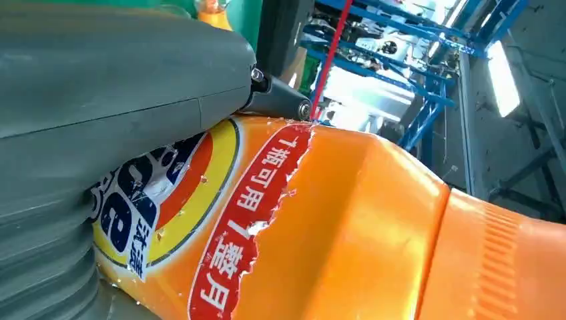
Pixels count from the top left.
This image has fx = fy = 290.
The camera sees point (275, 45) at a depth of 0.910 meters.
